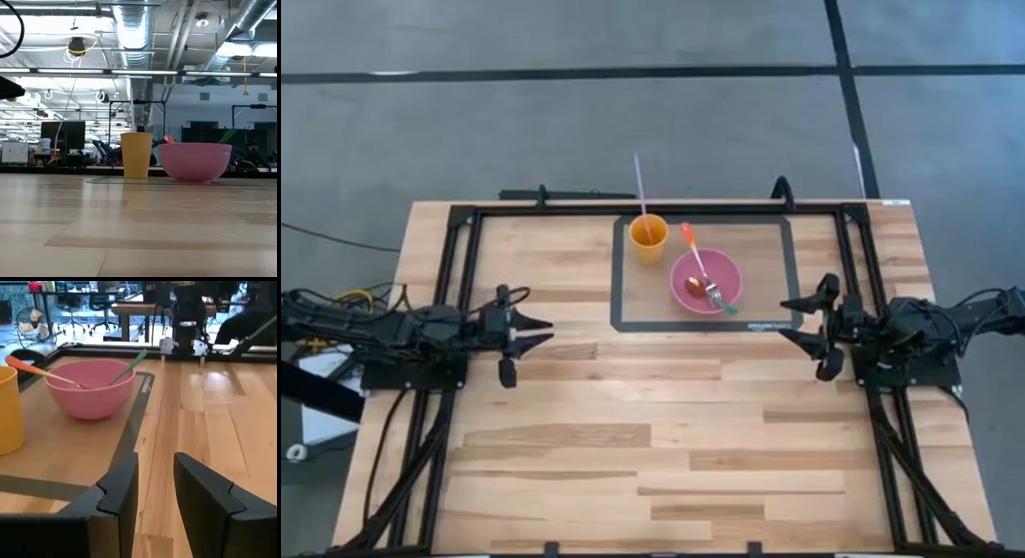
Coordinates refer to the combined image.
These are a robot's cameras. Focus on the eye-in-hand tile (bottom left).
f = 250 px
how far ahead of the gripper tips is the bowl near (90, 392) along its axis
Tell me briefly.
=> Approximately 25.8 centimetres.
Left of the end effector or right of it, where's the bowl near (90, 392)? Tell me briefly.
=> From what I can see, left.
